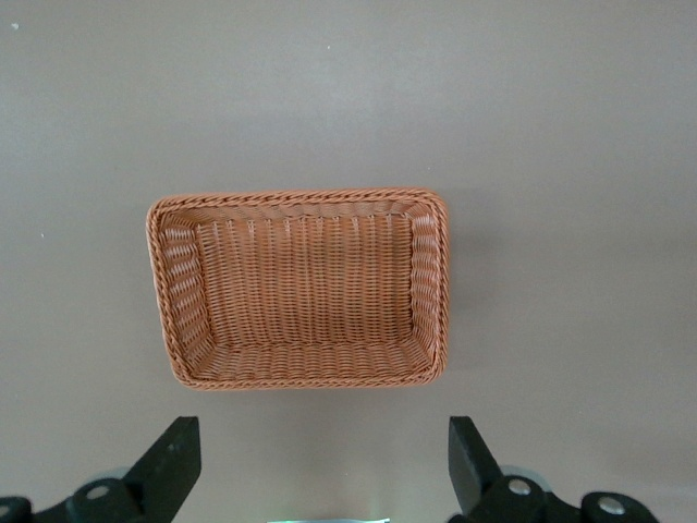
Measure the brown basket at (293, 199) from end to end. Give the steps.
True size ≈ 33.7 cm
Opposite edges: (157, 294), (447, 285)
Apparent size = √((447 − 157)² + (294 − 285)²) = 290 px
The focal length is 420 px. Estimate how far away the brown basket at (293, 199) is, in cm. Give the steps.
Depth = focal length × true size / apparent size = 420 × 33.7 / 290 = 48.8 cm
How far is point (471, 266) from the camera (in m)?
0.546
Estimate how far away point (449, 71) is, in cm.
48.9
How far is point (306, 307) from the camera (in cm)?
56.0
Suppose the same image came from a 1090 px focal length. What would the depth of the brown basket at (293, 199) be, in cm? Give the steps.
Depth = focal length × true size / apparent size = 1090 × 33.7 / 290 = 126.7 cm
